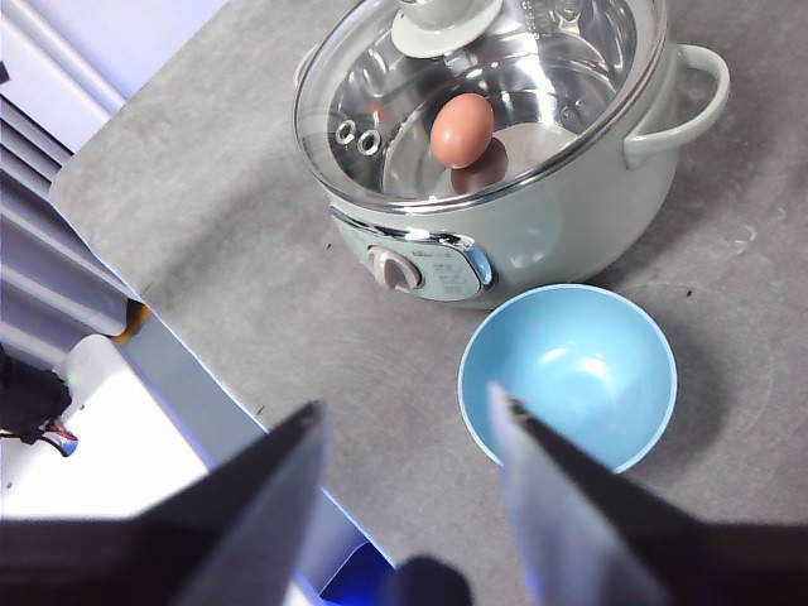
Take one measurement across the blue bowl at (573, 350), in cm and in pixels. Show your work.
True size ≈ 12.3 cm
Edges: (459, 366), (675, 384)
Size in pixels = √((675 − 459)² + (384 − 366)²) = 217 px
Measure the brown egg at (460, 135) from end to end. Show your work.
True size ≈ 5.5 cm
Edges: (445, 166), (480, 96)
Size in pixels = √((480 − 445)² + (166 − 96)²) = 78 px
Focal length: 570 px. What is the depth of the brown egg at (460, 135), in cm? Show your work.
Depth = focal length × true size / size in pixels = 570 × 5.5 / 78 = 40.2 cm
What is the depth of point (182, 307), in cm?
55.0
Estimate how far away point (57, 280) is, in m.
1.507
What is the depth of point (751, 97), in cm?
42.5
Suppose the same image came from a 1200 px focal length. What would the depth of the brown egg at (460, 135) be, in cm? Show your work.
Depth = focal length × true size / size in pixels = 1200 × 5.5 / 78 = 84.6 cm
